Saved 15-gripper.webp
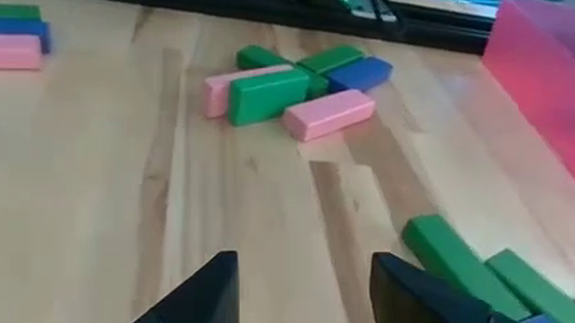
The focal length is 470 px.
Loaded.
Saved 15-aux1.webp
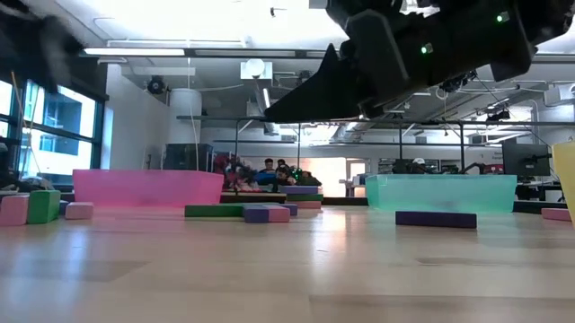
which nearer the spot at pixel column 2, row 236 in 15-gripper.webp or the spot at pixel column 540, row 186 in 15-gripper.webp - the spot at pixel column 2, row 236 in 15-gripper.webp
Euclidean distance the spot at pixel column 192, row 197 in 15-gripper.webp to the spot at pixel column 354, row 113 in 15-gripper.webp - 0.150 m
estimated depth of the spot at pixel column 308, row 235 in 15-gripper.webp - 0.260 m
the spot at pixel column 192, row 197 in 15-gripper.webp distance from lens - 0.263 m
